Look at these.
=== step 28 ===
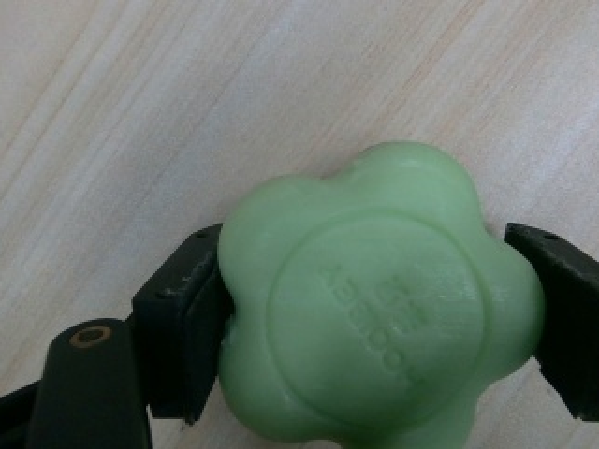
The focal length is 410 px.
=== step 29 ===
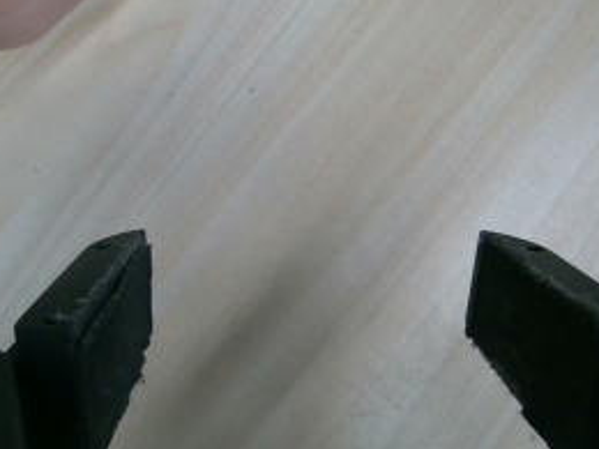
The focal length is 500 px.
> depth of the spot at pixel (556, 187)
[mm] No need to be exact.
162 millimetres
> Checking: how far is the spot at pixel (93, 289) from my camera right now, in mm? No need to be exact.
73 millimetres
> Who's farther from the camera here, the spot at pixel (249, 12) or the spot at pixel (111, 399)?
the spot at pixel (249, 12)
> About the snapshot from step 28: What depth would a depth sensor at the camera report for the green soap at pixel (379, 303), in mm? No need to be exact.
62 millimetres
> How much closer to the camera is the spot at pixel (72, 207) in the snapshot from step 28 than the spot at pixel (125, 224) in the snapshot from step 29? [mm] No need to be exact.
37 millimetres
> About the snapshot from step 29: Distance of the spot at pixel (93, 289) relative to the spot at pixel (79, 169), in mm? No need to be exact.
89 millimetres
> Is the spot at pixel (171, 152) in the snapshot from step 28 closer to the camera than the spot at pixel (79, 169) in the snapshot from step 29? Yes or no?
yes
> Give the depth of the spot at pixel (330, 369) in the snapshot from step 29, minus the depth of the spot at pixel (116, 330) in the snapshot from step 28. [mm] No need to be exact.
80 millimetres
